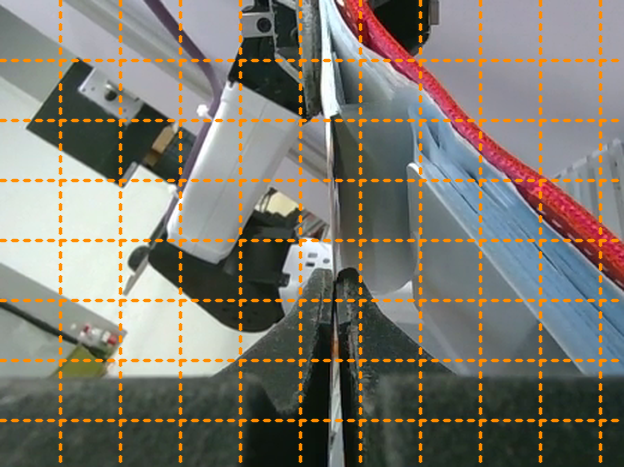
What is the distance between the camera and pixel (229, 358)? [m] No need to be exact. 2.9m
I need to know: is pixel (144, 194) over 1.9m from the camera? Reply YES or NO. YES
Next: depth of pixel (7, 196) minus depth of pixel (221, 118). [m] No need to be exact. 2.3m
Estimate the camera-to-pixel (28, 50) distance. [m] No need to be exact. 3.0m
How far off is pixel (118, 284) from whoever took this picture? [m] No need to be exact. 2.8m
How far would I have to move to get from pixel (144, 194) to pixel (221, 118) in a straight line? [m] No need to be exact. 2.8m
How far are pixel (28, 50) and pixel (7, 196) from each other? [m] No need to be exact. 0.9m
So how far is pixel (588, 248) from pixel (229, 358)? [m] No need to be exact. 2.9m
